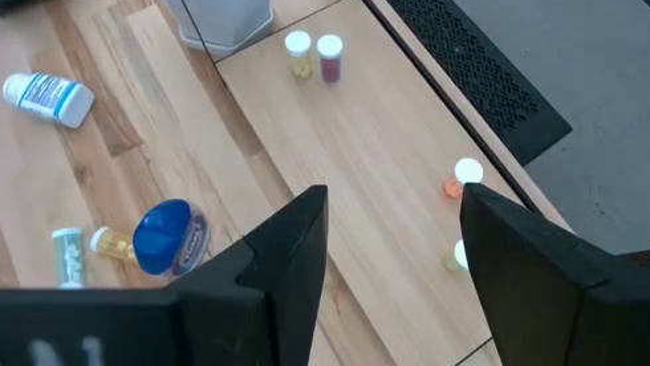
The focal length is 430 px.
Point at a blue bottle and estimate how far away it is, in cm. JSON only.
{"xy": [171, 231], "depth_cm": 38.7}
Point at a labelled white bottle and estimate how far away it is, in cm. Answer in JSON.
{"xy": [45, 94], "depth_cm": 49.0}
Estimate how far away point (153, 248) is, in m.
0.378
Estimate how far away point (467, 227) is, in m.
0.099
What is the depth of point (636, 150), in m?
1.437
